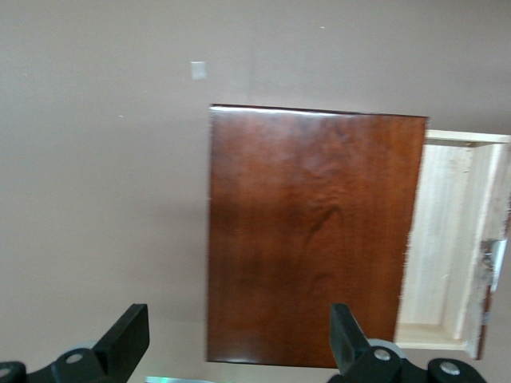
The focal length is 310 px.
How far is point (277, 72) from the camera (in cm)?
55.2
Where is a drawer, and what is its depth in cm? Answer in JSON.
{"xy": [447, 238], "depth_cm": 48.2}
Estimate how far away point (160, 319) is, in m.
0.65
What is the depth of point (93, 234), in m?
0.61
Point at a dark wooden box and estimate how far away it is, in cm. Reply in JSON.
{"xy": [314, 231], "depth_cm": 38.7}
